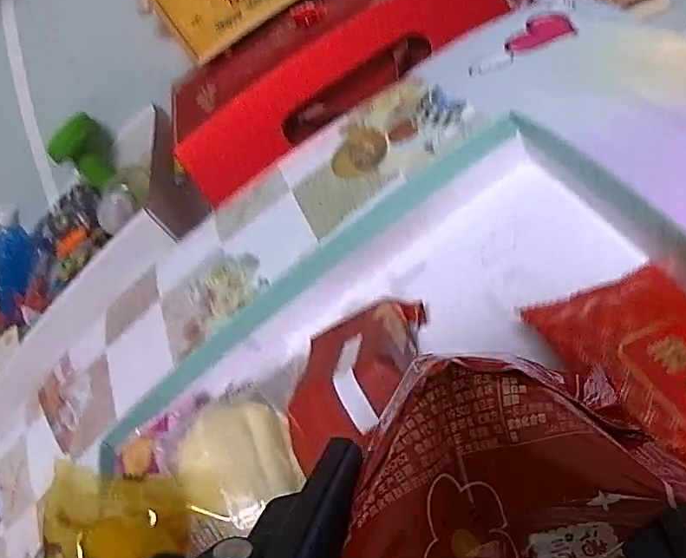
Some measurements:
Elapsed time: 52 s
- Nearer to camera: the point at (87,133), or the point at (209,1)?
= point at (209,1)
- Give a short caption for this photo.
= Snack packets in a tray
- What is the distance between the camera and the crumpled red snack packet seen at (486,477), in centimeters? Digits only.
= 8.7
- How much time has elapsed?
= 52 seconds
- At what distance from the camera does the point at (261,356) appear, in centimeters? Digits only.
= 27.4
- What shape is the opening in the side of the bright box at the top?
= It is a long slot with rounded ends.
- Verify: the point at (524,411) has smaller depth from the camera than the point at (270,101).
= Yes.
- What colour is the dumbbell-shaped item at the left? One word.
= Green
